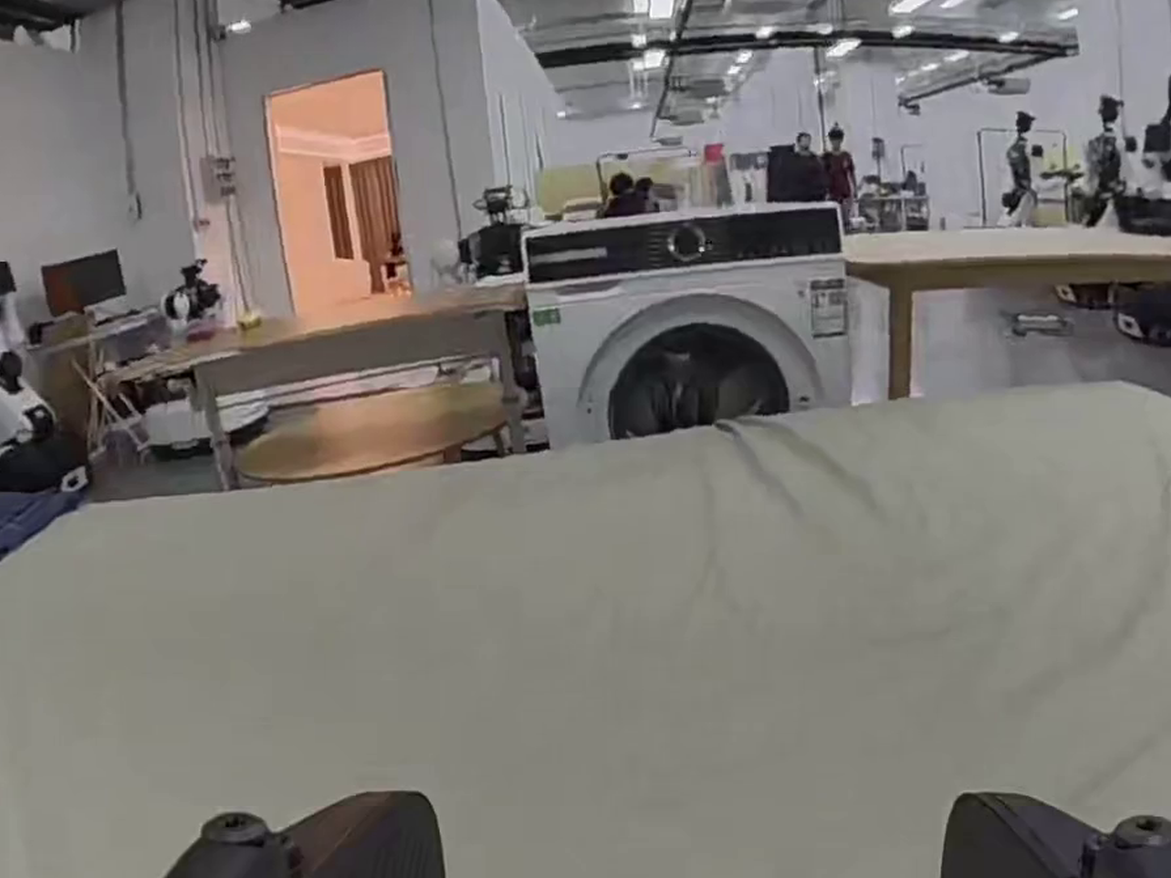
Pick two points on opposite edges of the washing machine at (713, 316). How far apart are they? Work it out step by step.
Physical span ≈ 57.9 cm
Edges: (533, 337), (848, 302)
Span in pixels = sqrt((848 - 533)^2 + (337 - 302)^2) = 317 px
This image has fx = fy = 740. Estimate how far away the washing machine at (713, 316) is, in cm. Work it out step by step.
Distance from the camera = focal length * physical span / span in pixels = 740 * 57.9 / 317 = 135.2 cm
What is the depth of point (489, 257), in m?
2.578
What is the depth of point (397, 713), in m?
0.448
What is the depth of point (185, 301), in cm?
304.8
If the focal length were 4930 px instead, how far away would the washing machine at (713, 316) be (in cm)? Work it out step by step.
Distance from the camera = focal length * physical span / span in pixels = 4930 * 57.9 / 317 = 900.5 cm
